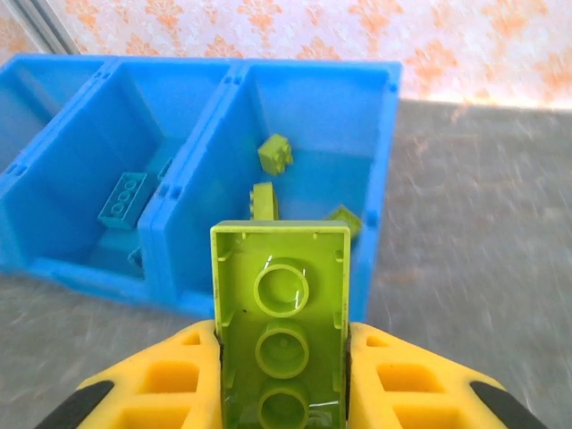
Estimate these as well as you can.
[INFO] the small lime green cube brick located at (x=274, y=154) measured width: 1.6 in.
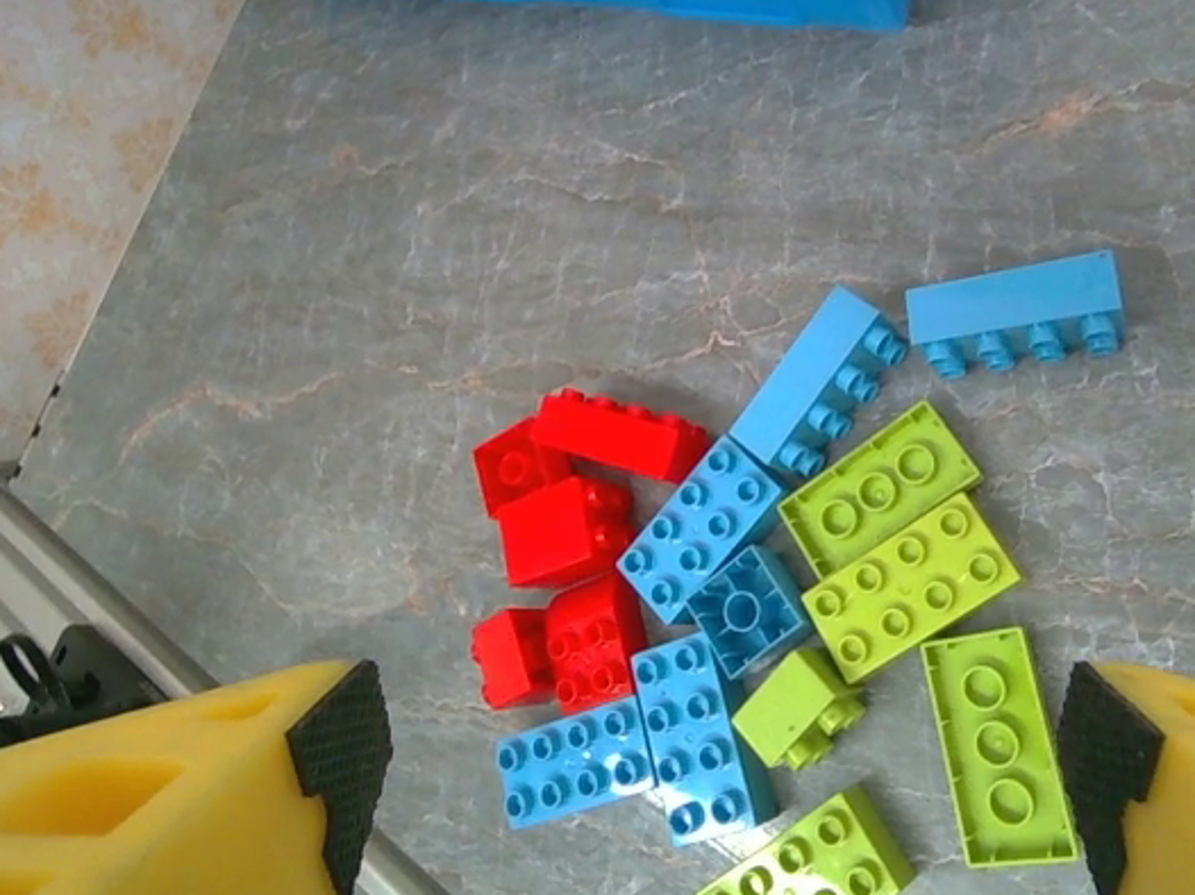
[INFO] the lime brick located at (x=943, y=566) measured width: 1.2 in.
